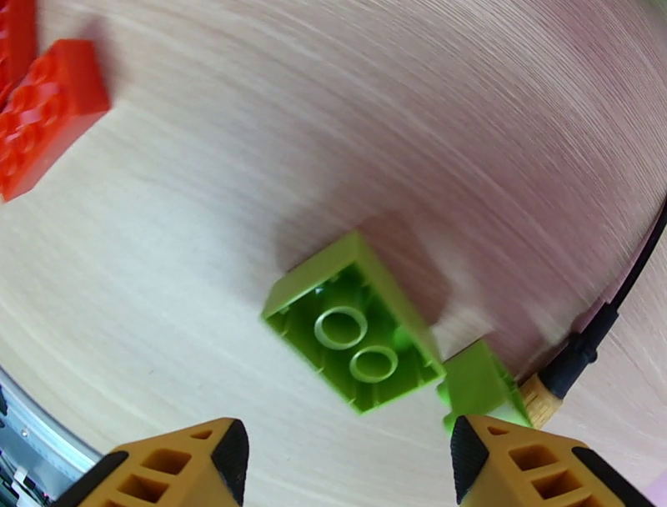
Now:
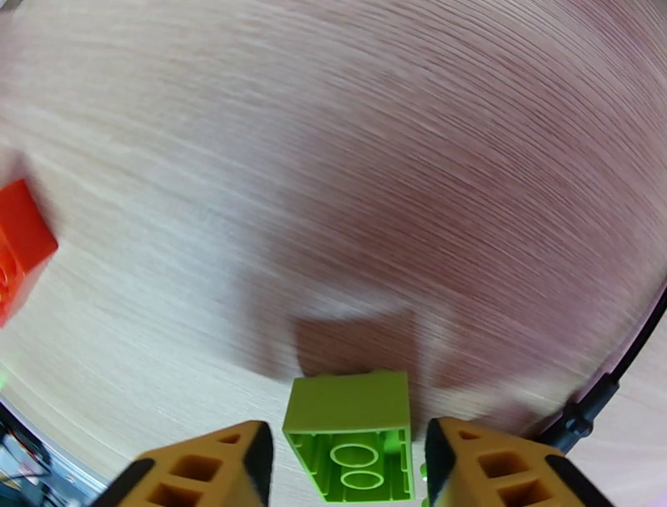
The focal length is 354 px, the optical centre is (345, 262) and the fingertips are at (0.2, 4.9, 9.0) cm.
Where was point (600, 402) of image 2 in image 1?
[603, 327]
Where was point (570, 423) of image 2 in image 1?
[577, 345]
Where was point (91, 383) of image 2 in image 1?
[89, 282]
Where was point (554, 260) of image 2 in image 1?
[568, 174]
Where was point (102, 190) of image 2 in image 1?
[194, 50]
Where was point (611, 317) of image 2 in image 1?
[610, 245]
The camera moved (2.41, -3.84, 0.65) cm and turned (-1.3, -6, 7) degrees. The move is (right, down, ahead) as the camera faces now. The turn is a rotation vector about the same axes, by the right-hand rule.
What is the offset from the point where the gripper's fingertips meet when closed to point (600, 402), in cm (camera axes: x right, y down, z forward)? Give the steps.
Same point in image 1: (603, 327)
Lens distortion: too large to triangulate
Estimated depth ≈ 8.7 cm
Right of the camera ≈ 8.8 cm
Down from the camera ≈ 4.8 cm
From the fingertips = (right, down, depth) − fingertips = (8.8, 4.8, 8.7) − (0.2, 4.9, 9.0) = (8.6, -0.1, -0.3) cm
If I closed now, would that point be between the fingertips? no
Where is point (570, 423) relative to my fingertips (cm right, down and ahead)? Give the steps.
Same point in image 1: (577, 345)
Lens distortion: too large to triangulate
Estimated depth ≈ 9.3 cm
Right of the camera ≈ 7.9 cm
Down from the camera ≈ 5.6 cm
From the fingertips = (right, down, depth) − fingertips = (7.9, 5.6, 9.3) − (0.2, 4.9, 9.0) = (7.7, 0.7, 0.3) cm
If I closed now, would that point be between the fingertips? no
